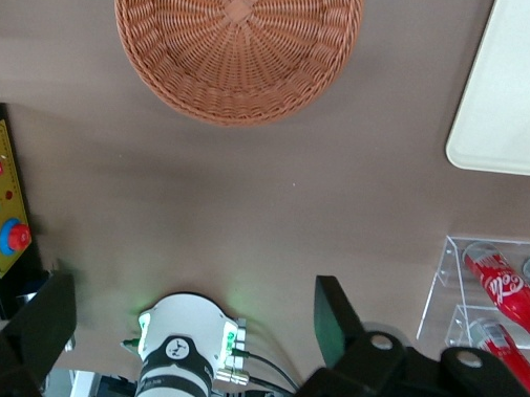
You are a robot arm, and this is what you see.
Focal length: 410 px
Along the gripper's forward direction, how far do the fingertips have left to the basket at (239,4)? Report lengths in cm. 39.1
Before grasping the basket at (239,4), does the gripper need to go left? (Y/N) N
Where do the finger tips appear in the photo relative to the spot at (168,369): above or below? above
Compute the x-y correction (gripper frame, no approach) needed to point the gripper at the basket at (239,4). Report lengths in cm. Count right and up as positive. [2.9, 17.8]
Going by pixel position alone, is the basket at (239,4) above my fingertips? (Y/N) Y
